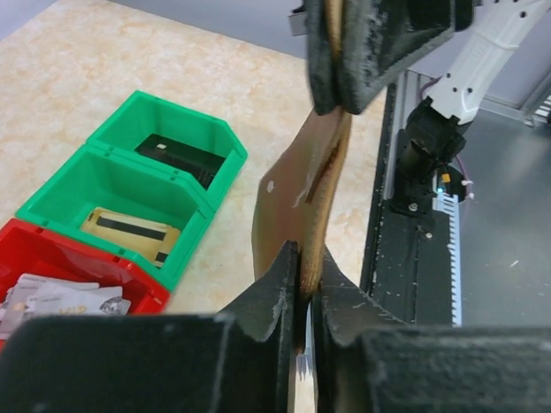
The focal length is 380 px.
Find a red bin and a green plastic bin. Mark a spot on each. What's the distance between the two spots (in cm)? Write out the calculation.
Red bin: pixel (26, 249), depth ≈ 42.8 cm
Green plastic bin: pixel (103, 180), depth ≈ 51.2 cm
Gap in the image plane ≈ 9.4 cm
Depth gap = 51.2 - 42.8 = 8.4 cm
Distance = √(gap in the image plane² + depth gap²) = √(9.4² + 8.4²) = 12.6 cm
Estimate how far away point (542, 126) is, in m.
0.836
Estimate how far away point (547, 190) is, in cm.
71.2
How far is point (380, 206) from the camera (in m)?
0.616
